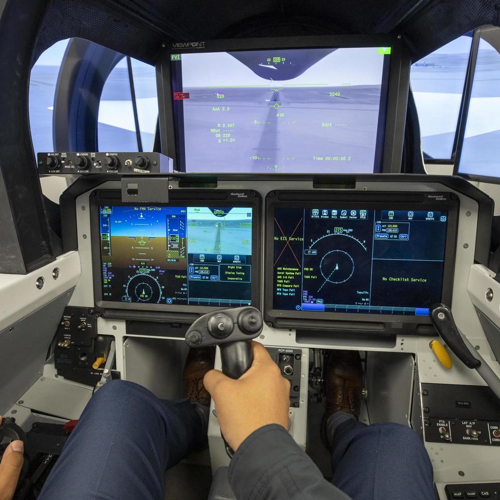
1. Based on this photo, what's the distance between pixel [134, 166] and the black control stick at pixel [228, 336]?
[A] 19.9 inches
[B] 13.9 inches
[B] 13.9 inches
2. Work out how far the brown leather boot at pixel [343, 386] is from the camera's viewpoint.
[A] 192.1 inches
[B] 63.0 inches
[C] 36.0 inches
[D] 110.0 inches
[C] 36.0 inches
3. Camera-to-pixel [264, 46] range?
[A] 25.7 inches
[B] 39.4 inches
[B] 39.4 inches
